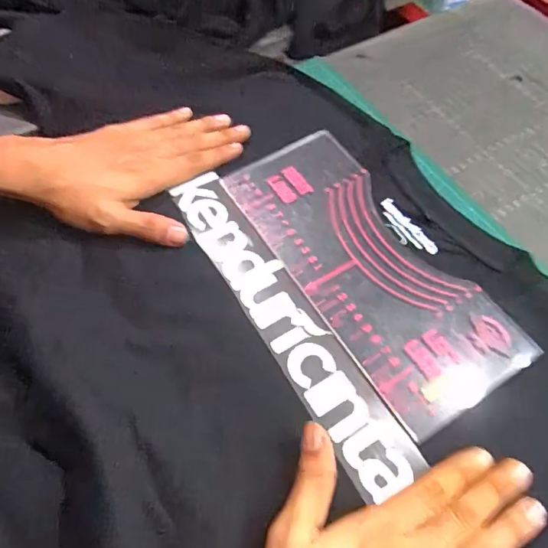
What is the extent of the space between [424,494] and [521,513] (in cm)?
5.9

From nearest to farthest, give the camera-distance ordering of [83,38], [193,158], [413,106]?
[193,158]
[413,106]
[83,38]

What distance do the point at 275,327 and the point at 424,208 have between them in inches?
6.68

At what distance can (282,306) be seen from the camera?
343mm

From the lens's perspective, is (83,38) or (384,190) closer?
(384,190)

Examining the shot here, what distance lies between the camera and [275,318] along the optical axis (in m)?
0.339

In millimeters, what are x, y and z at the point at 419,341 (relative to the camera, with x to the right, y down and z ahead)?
(103, 48, 326)

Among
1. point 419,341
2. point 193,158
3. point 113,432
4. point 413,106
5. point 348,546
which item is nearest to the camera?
point 348,546

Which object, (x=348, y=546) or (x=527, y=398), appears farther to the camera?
(x=527, y=398)

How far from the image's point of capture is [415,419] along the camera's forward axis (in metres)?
0.302

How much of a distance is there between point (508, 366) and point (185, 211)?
0.894 ft

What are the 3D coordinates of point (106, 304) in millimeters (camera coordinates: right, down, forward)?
(-125, 23, 340)

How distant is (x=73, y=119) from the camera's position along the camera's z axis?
1.501 feet

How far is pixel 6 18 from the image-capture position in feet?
1.630

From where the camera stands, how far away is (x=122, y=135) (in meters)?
0.389

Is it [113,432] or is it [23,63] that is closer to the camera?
[113,432]

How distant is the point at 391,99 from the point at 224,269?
26.5 cm

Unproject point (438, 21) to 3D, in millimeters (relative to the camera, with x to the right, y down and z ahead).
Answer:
(192, -296, 535)

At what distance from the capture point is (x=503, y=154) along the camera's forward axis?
0.437 m

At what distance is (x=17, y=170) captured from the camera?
0.346 m

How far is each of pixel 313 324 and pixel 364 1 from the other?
17.33 inches

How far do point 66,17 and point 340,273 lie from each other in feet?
1.429

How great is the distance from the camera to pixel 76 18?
1.683 ft
